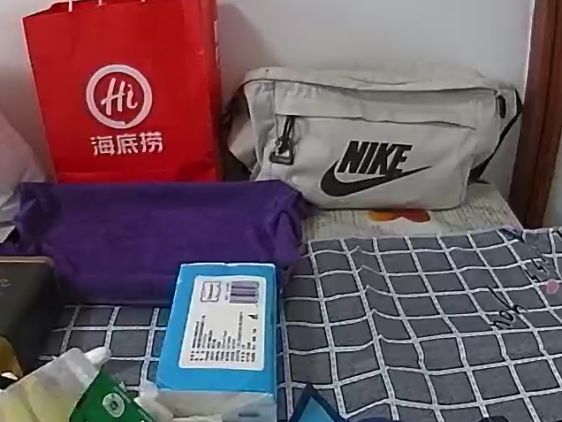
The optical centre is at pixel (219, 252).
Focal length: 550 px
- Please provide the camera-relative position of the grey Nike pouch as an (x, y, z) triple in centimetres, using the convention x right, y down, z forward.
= [15.1, -14.9, 64.6]
